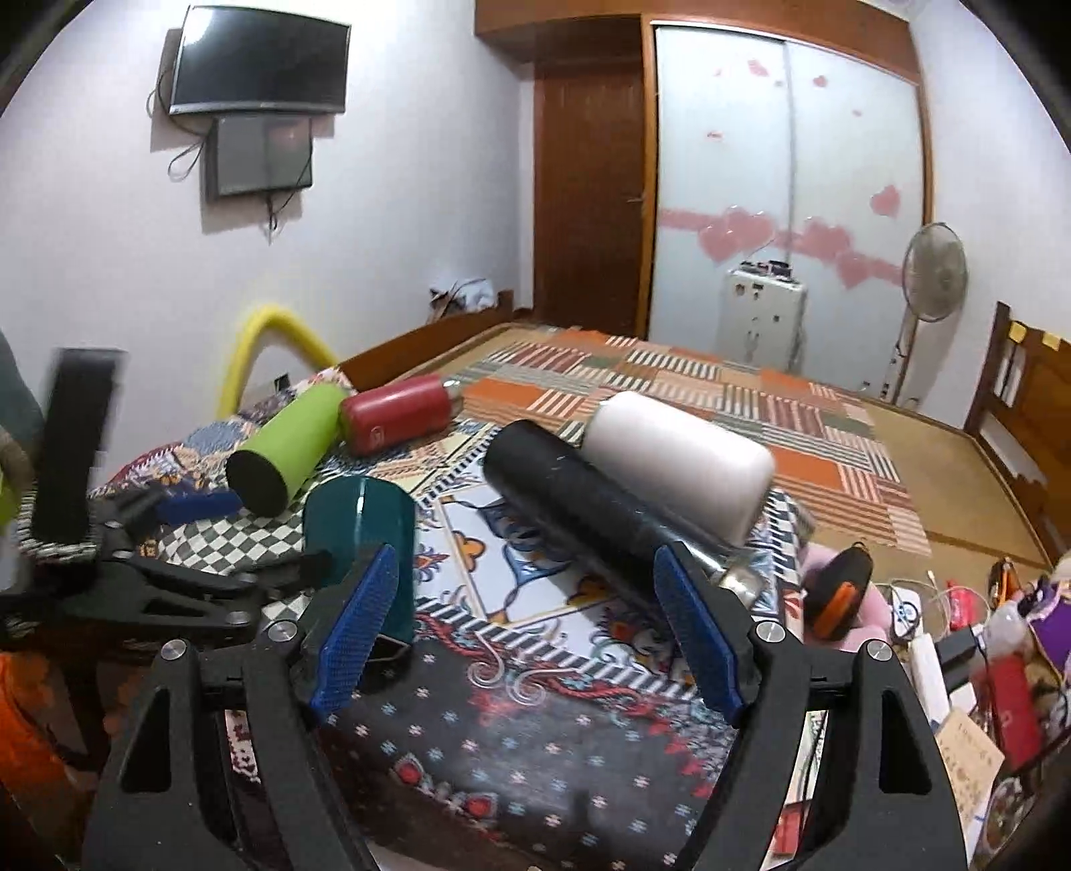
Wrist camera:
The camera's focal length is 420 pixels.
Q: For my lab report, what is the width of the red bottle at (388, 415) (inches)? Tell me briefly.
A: Somewhere near 2.3 inches.
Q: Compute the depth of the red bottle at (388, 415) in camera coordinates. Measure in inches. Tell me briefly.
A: I'd estimate 15.0 inches.
